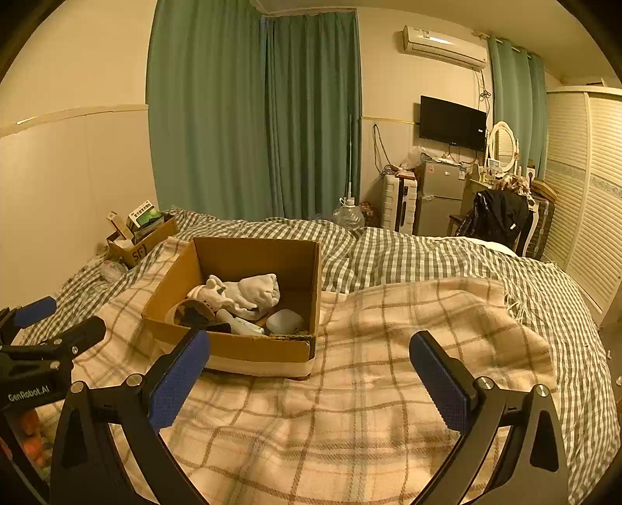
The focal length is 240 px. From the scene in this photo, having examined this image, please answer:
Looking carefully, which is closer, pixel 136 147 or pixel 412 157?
pixel 136 147

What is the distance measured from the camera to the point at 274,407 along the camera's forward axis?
0.239 metres

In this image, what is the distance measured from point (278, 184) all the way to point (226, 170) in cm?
89.7

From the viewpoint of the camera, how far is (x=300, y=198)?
2.475 m

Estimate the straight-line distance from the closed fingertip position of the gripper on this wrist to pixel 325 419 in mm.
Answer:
138

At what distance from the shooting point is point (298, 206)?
2.516 meters

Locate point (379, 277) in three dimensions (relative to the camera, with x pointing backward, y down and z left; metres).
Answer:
(-0.437, 0.032, -0.128)

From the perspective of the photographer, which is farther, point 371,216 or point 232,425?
point 371,216

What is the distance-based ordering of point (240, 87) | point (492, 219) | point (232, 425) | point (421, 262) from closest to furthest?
point (232, 425) < point (421, 262) < point (492, 219) < point (240, 87)

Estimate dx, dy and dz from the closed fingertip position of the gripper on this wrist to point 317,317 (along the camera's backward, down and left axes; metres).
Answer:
(-0.131, 0.027, -0.006)

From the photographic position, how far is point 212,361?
26.2 centimetres

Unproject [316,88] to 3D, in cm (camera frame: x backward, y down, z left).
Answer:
(-190.3, -168.4, -5.0)

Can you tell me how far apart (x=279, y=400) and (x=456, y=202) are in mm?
2106

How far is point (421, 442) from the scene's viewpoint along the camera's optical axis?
0.493ft

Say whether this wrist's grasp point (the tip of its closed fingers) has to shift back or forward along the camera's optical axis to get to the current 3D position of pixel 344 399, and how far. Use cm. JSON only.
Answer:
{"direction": "forward", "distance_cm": 10.0}

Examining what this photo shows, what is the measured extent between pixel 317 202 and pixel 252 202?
0.726 m

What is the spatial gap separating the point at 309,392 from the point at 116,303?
1.097ft

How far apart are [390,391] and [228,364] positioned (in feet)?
0.633

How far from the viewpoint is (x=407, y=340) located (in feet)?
0.949

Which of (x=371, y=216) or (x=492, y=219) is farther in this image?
(x=371, y=216)

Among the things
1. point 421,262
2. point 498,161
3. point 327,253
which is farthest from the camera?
point 498,161

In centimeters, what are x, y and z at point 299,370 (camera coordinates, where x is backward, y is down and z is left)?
(-27.2, 13.5, 1.5)

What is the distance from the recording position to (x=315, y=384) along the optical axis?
279 mm

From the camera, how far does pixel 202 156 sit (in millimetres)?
1206

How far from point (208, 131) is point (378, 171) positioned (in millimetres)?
1594

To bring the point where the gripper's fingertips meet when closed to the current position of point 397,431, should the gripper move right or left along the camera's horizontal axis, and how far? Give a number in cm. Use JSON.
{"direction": "right", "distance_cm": 7.7}

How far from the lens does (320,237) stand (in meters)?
0.595
